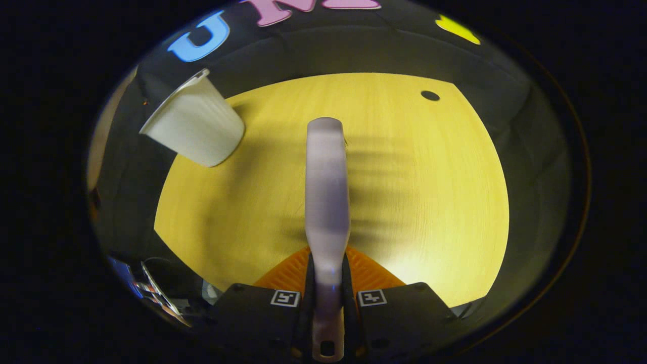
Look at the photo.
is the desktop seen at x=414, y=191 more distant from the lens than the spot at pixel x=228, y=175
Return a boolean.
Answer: False
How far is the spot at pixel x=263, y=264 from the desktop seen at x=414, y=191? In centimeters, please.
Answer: About 28.1 centimeters.
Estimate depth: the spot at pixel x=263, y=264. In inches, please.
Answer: About 9.1 inches.
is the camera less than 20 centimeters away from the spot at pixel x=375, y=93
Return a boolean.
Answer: False
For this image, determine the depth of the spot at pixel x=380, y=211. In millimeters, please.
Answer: About 222 millimeters.
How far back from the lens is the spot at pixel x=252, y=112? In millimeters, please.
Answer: About 380 millimeters.
